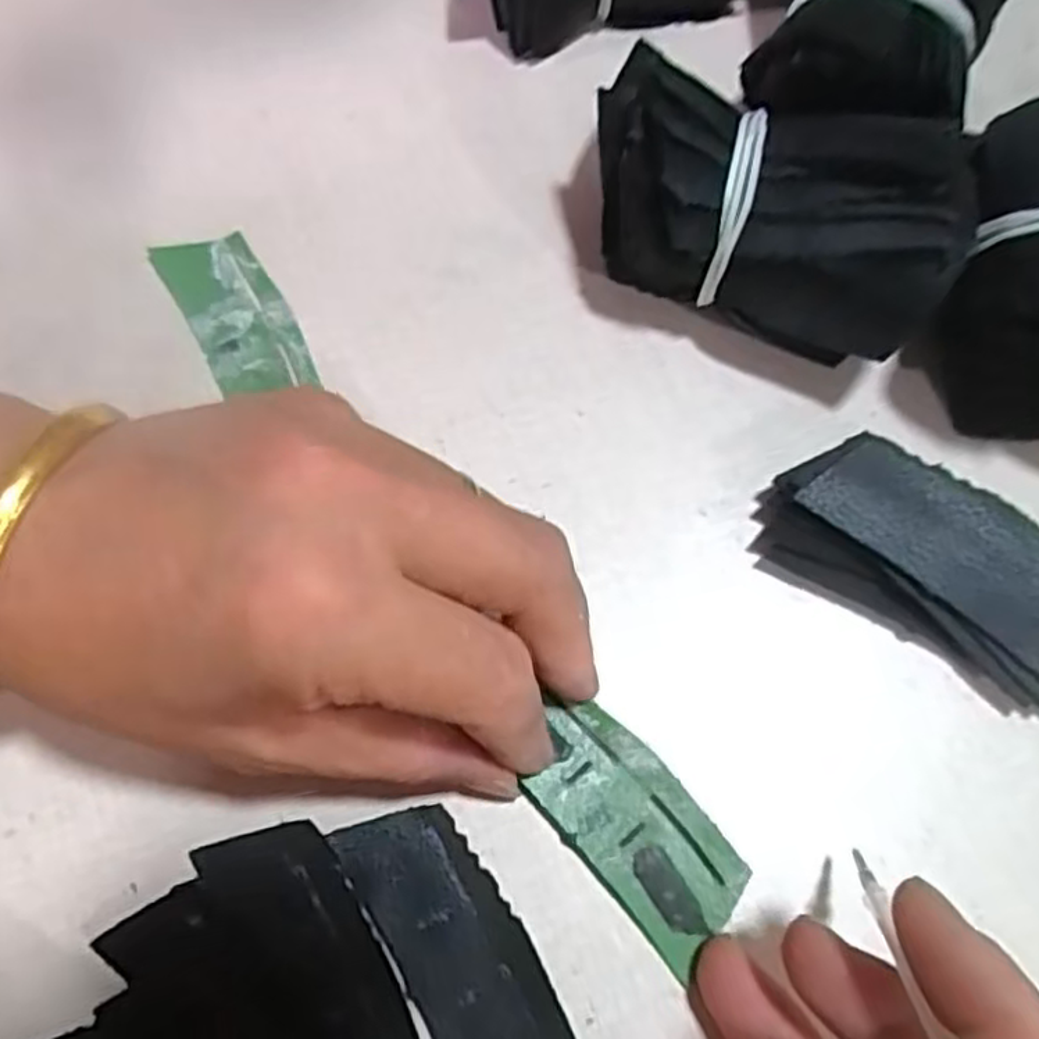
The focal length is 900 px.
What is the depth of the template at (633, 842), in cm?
20.7
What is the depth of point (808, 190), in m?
0.21
